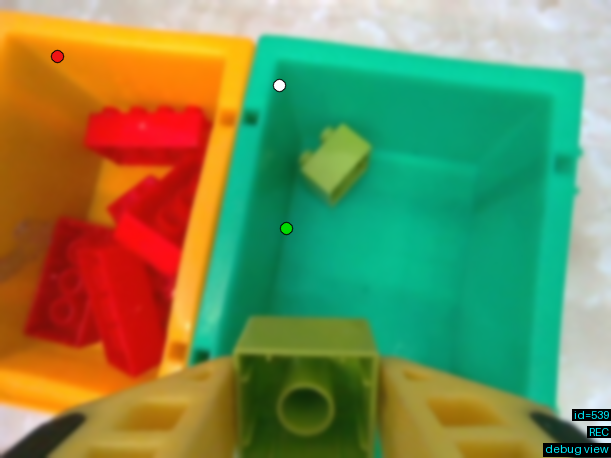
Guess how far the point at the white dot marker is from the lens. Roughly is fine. 149 mm
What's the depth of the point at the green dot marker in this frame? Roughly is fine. 210 mm
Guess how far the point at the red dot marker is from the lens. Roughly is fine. 169 mm
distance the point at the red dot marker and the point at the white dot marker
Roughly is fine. 107 mm
